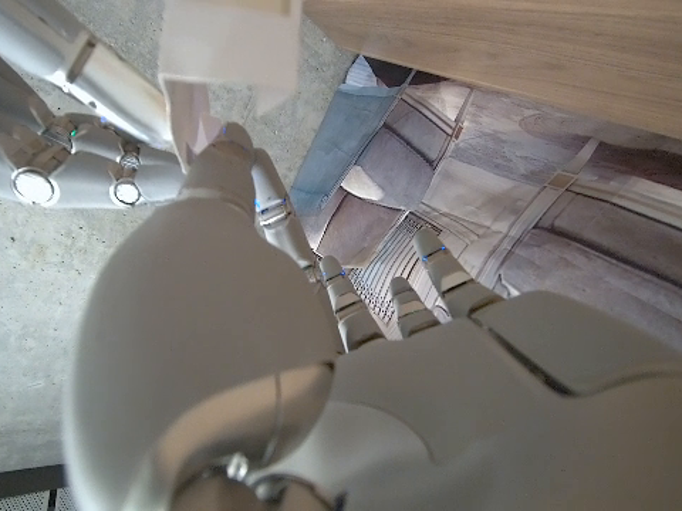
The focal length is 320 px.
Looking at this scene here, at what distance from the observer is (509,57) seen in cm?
40.3

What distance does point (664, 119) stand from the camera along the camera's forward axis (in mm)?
342

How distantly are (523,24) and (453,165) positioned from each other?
0.766 ft

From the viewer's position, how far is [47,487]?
97.7cm

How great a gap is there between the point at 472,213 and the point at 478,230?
0.115 ft

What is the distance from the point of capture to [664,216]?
0.348 m

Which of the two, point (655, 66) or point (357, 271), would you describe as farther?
point (357, 271)

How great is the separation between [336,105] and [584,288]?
671 millimetres

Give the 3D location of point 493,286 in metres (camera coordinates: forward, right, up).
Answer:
(0.440, 0.201, -0.038)

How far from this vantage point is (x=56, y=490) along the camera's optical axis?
985 millimetres

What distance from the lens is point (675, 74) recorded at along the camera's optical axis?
28.4cm

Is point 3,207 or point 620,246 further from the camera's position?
point 3,207

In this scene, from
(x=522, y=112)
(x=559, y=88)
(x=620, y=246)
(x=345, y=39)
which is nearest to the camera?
(x=620, y=246)

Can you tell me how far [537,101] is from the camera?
0.457 meters

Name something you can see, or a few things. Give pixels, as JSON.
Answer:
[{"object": "sheet", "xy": [193, 110]}]

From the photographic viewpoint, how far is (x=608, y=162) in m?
0.405

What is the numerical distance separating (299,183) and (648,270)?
2.310 feet

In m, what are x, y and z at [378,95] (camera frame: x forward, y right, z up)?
(0.733, 0.081, 0.331)
